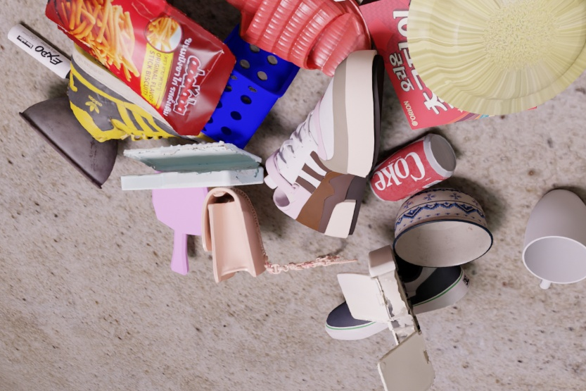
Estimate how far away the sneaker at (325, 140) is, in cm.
71.1
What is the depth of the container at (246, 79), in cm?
73.8
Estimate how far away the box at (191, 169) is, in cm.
78.6
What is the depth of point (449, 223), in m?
0.741
